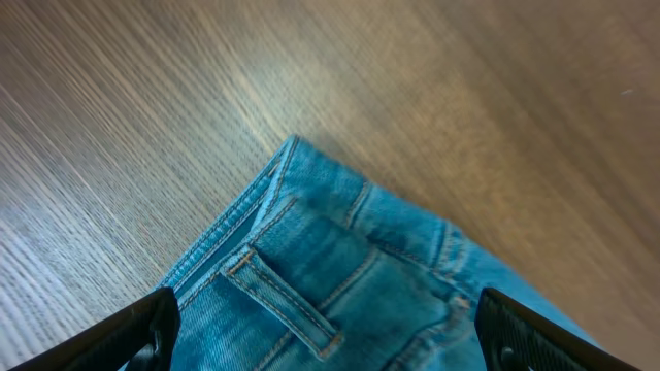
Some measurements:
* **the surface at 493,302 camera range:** 9 centimeters
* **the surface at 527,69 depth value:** 17 centimeters
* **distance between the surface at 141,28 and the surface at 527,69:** 19 centimeters
